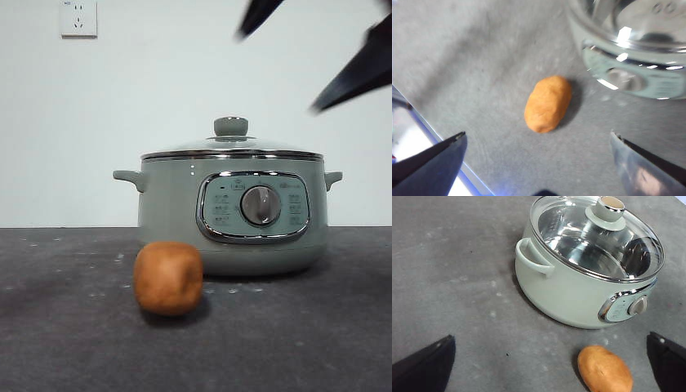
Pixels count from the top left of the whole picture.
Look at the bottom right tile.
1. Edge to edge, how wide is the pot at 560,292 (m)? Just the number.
0.227
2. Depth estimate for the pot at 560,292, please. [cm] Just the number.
43.8
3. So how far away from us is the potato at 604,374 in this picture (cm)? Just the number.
39.6
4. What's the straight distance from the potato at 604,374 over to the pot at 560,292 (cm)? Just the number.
13.5
